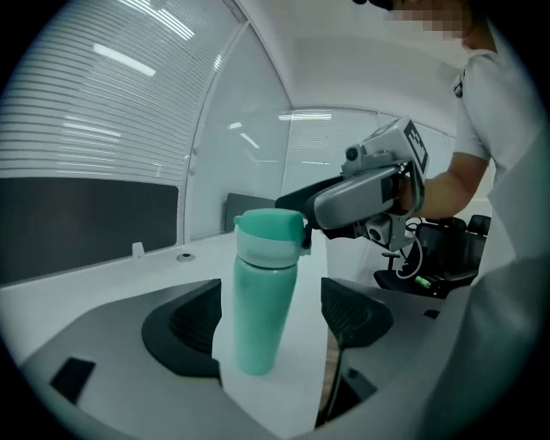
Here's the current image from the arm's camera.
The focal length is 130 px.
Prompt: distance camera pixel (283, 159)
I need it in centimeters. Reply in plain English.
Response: Pixel (283, 159) sits about 155 cm away.

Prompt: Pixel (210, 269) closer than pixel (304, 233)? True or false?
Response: false

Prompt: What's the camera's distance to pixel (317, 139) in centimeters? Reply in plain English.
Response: It's 146 cm away.

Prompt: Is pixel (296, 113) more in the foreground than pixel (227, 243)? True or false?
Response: false

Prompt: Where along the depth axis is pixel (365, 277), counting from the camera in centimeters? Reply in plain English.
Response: Pixel (365, 277) sits about 132 cm away.

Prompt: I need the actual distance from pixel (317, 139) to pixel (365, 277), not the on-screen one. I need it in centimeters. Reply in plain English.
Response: Around 182 cm.

